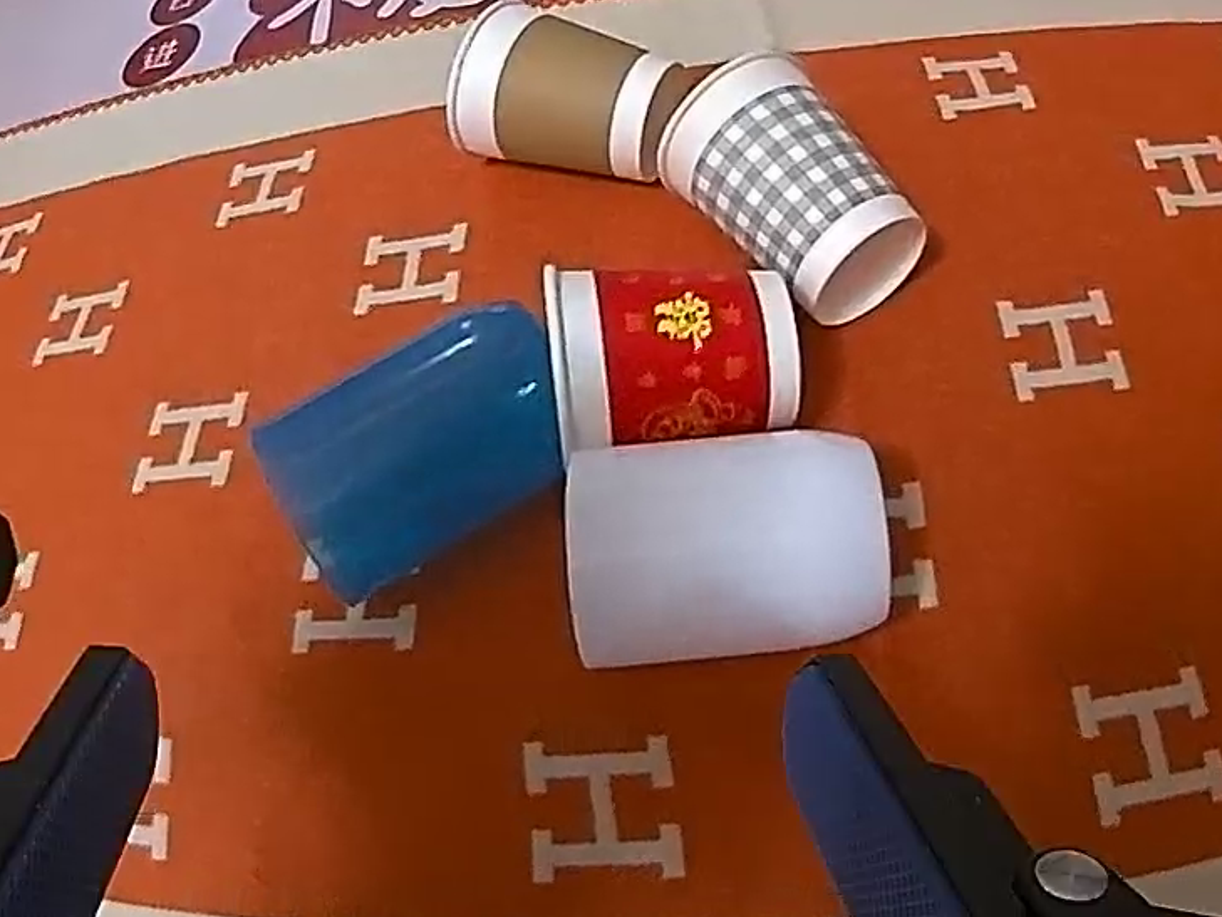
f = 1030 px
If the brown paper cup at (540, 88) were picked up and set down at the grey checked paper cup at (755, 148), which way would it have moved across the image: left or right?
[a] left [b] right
b
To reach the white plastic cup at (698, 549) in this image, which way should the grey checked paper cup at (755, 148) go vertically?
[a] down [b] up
a
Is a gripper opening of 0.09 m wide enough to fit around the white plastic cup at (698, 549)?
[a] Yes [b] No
a
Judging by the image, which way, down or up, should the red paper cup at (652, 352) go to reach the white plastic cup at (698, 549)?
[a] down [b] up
a
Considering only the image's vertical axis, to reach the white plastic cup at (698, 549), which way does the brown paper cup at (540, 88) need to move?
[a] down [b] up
a
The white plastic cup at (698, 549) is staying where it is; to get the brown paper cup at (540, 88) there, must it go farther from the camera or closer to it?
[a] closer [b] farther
a
